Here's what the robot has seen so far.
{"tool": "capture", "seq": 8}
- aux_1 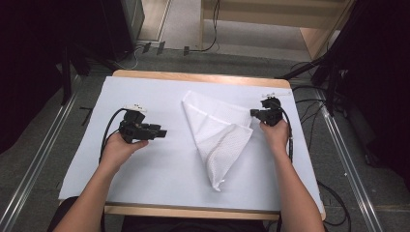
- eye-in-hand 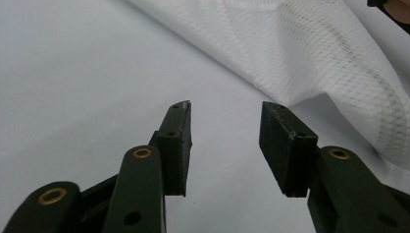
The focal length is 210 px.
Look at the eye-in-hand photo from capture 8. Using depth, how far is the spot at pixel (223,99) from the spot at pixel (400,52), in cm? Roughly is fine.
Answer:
around 36 centimetres
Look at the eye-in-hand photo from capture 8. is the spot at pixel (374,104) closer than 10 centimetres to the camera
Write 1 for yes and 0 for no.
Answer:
0
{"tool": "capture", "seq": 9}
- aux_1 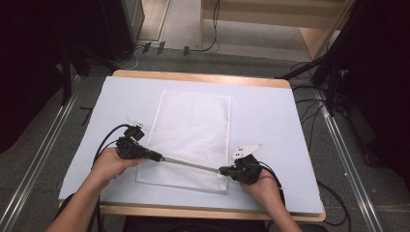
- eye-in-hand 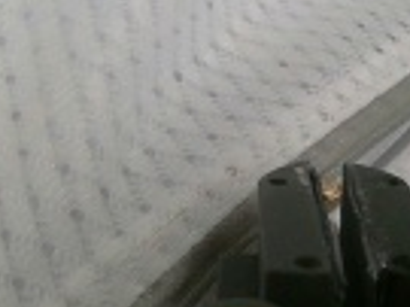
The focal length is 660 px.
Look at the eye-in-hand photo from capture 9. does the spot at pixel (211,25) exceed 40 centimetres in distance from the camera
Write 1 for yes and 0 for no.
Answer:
0
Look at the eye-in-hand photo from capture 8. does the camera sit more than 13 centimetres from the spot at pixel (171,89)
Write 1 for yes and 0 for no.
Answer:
1
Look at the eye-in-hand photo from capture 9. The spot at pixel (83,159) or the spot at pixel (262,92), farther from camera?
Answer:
the spot at pixel (262,92)
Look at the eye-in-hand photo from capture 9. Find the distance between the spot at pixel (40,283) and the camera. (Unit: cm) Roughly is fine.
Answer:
around 12 centimetres
